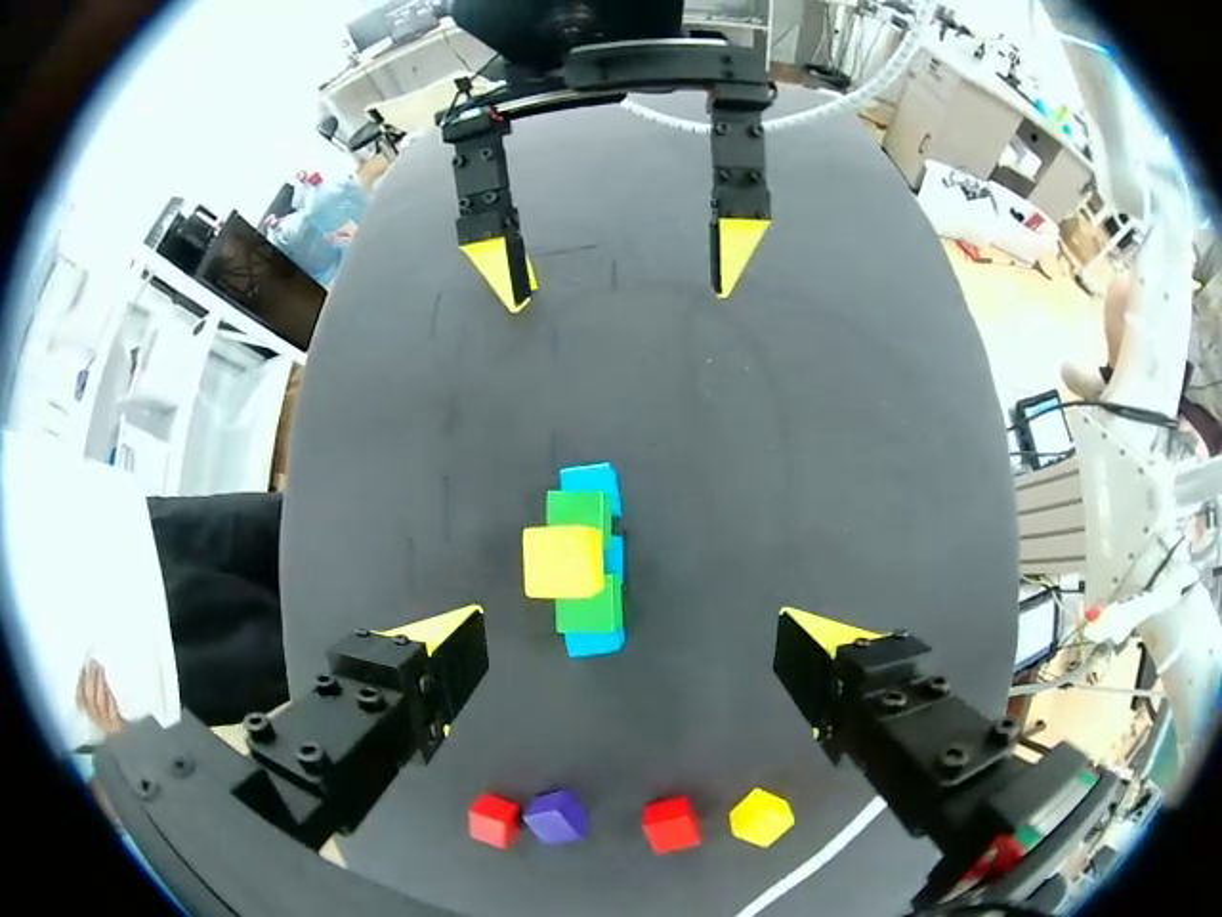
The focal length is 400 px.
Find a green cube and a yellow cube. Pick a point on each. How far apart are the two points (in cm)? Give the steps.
Green cube: at (579, 616), depth: about 19.0 cm
Yellow cube: at (562, 554), depth: about 16.9 cm
Gap in the image plane: about 3.7 cm
Depth gap = 19.0 - 16.9 = 2.1 cm
Straight-line distance = sqrt(gap in the image plane^2 + depth gap^2) = sqrt(3.7^2 + 2.1^2) = 4.3 cm
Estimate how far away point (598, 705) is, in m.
0.232
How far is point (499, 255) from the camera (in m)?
0.149
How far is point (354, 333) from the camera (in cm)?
32.5
